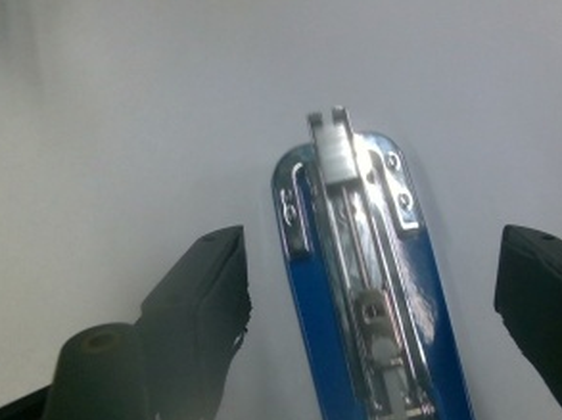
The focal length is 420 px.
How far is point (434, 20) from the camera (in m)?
0.206
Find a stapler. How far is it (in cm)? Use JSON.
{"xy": [361, 286], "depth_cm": 13.6}
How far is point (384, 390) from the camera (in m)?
0.120
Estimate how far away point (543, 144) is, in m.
0.175
